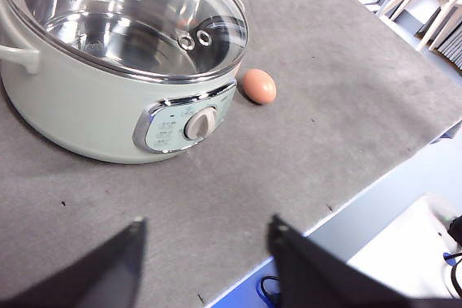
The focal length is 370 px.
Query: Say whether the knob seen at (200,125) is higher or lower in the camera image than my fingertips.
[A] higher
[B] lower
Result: A
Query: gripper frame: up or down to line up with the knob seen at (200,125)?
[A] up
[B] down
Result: B
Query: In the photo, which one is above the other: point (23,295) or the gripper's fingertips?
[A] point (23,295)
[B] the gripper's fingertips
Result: B
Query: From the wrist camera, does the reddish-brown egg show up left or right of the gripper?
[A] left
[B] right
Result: B
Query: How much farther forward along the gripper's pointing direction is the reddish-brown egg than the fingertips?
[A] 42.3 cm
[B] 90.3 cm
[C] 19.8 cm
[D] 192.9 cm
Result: A
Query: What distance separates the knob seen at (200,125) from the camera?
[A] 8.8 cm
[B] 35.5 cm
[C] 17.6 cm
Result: B
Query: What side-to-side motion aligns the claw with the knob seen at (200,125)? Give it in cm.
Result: 0.7 cm left.
